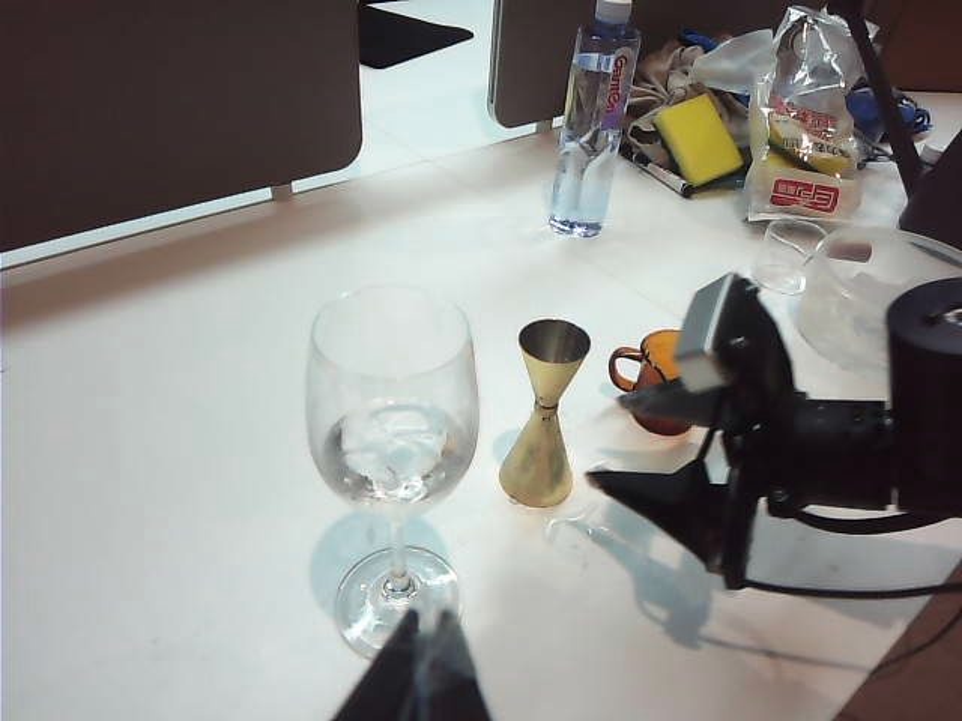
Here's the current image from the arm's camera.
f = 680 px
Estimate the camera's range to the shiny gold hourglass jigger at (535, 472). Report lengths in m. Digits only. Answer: 0.452
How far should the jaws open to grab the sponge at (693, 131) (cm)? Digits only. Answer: 7.3
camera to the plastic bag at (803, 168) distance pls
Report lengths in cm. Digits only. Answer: 79.0
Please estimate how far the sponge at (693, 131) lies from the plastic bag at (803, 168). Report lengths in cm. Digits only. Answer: 13.8
